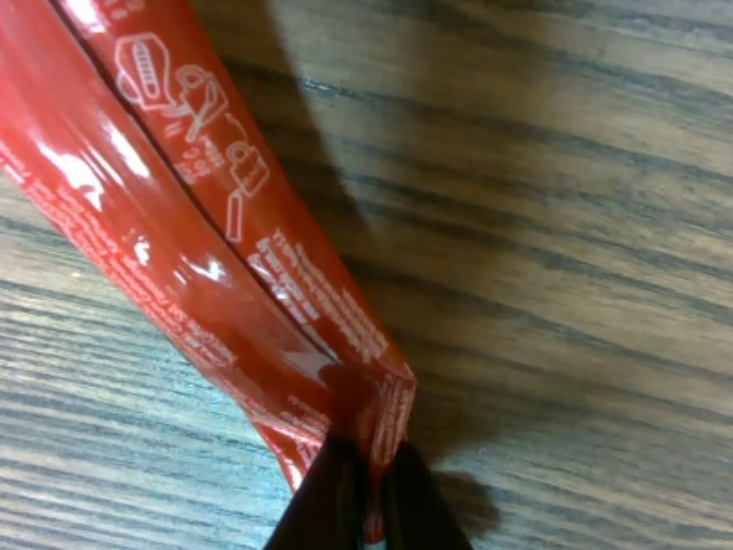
**Question:** Checking: how far is the spot at pixel [521, 520] from my camera right now in meters?
**Answer:** 0.102 m.

**Question:** the camera and the spot at pixel [399, 18] less than 0.03 m apart?
**Answer:** No.

**Question:** How far apart, point to point, are the spot at pixel [423, 387] and the spot at pixel [399, 18] in meters?
**Answer:** 0.054 m.

